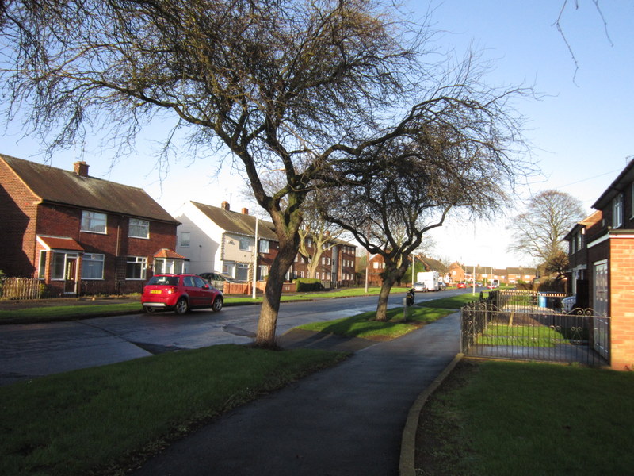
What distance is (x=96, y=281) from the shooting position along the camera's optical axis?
1171 inches

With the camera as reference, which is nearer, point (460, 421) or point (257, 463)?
point (257, 463)

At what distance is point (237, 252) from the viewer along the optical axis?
157ft

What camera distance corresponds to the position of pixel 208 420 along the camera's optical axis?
608 cm

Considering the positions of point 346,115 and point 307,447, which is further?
point 346,115

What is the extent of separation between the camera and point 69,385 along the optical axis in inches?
259

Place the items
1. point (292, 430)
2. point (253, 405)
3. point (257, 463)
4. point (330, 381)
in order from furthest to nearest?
1. point (330, 381)
2. point (253, 405)
3. point (292, 430)
4. point (257, 463)

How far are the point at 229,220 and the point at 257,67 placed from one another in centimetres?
4321

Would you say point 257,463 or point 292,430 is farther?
point 292,430

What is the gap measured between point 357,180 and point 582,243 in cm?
3070

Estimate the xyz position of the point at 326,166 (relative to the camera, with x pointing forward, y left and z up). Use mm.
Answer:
(9070, -185, 1322)

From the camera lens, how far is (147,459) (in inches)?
189

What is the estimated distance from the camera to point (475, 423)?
19.4 ft

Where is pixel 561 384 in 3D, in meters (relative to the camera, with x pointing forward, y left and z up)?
(8.02, -4.03, -2.41)

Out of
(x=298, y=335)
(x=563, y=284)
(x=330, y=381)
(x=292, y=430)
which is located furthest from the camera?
(x=563, y=284)

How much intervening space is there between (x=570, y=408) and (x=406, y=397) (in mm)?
2281

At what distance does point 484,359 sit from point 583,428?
18.8 ft

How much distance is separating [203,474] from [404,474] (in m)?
1.84

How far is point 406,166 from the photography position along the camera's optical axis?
10531 millimetres

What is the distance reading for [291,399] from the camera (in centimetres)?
727

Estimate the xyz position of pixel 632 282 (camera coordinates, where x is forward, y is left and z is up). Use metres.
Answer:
(9.91, -6.43, -0.90)

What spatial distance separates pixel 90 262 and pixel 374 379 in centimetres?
2553

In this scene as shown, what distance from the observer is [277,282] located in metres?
10.9
